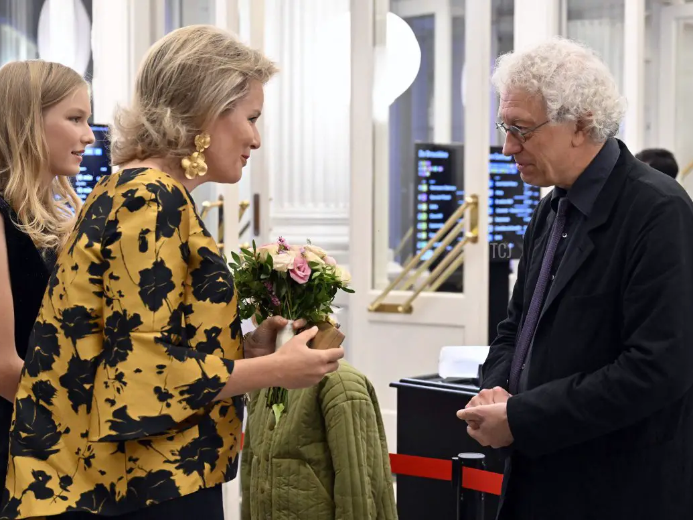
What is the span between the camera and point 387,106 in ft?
20.1

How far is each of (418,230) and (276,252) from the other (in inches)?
165

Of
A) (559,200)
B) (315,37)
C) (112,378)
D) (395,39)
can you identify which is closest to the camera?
(112,378)

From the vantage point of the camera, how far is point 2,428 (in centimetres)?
205

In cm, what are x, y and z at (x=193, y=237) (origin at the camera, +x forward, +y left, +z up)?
(168, 27, 4)

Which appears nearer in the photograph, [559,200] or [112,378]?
[112,378]

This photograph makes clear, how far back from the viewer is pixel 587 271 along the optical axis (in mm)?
1922

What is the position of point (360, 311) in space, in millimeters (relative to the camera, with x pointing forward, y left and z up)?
(6179, -89, -326)

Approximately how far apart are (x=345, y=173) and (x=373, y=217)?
138cm

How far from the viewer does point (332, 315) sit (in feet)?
6.66

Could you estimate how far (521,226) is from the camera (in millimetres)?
6830

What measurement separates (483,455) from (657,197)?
49.4 inches

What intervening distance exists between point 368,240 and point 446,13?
4.85ft

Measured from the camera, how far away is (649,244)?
5.99ft

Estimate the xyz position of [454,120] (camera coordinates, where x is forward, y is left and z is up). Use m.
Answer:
(6.04, -0.67, 0.87)

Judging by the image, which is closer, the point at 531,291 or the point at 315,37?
the point at 531,291

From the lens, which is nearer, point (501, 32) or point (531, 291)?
point (531, 291)

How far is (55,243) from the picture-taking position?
2115mm

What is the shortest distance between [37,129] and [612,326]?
1.32 meters

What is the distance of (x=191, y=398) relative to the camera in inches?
64.5

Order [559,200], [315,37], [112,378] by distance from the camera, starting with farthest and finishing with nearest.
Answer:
[315,37], [559,200], [112,378]

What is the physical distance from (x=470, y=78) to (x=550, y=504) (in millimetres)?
4133

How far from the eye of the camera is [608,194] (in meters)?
1.94
